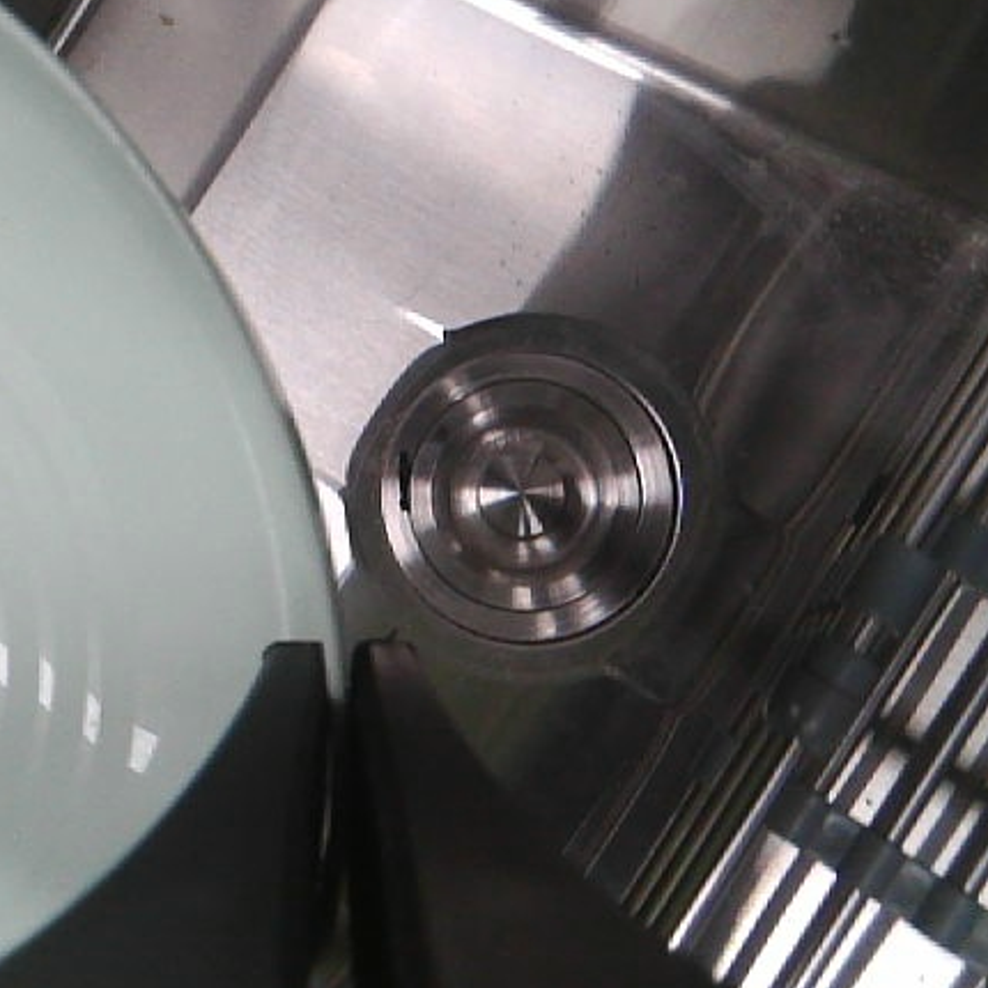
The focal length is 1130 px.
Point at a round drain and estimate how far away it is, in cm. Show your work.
Pixel: (520, 465)
Endpoints: (390, 392), (665, 568)
Size in the image = √((665 - 390)² + (568 - 392)²) = 326 px
True size ≈ 12.1 cm
Distance = focal length × true size / size in the image = 1130 × 12.1 / 326 = 41.9 cm
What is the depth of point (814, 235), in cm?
40.5
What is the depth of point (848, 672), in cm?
20.9
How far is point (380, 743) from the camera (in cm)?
9.4
